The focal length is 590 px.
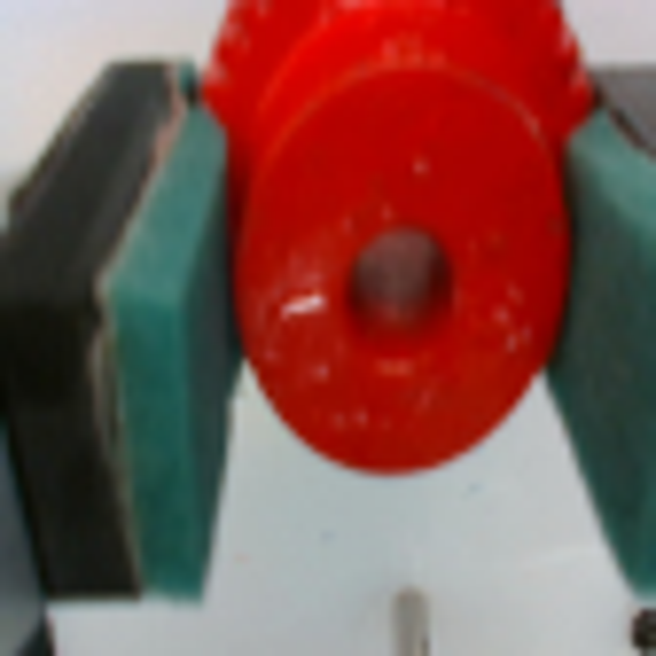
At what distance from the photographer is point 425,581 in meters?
0.32

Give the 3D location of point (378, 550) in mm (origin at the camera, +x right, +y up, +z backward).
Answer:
(27, -122, -311)

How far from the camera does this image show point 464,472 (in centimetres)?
30.0

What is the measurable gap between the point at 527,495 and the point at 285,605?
153 mm

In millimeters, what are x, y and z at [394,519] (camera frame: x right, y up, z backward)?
(34, -102, -305)

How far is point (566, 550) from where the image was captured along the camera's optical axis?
323 millimetres

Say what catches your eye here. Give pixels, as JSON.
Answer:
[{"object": "red gear", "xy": [378, 277]}]

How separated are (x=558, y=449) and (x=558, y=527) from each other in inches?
2.12

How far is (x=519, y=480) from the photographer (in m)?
0.30

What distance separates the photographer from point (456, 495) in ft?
1.00

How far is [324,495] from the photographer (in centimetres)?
29.9

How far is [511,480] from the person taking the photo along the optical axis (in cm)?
30.4

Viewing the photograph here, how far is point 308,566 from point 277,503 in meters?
0.05

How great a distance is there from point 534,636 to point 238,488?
0.722ft

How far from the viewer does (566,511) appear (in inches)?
12.32
